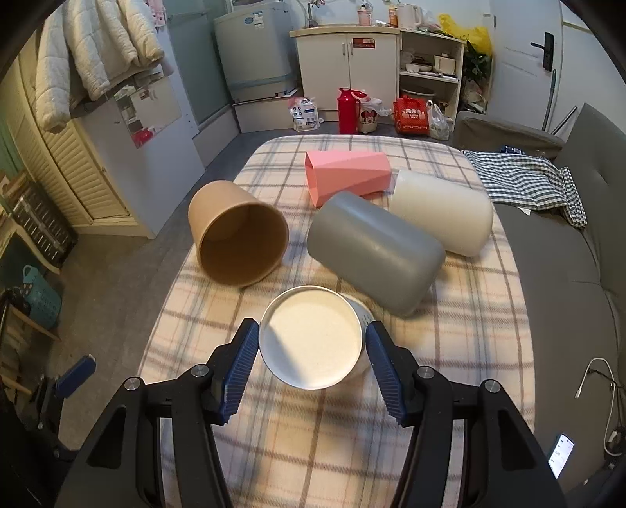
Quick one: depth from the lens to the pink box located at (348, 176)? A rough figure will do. 26 centimeters
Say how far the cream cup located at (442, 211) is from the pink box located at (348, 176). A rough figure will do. 11 centimeters
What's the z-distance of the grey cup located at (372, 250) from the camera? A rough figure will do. 17 centimeters
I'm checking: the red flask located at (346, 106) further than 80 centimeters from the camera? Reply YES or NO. YES
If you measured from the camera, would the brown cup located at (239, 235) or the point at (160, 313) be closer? the point at (160, 313)
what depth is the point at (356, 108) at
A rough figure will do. 130 centimeters
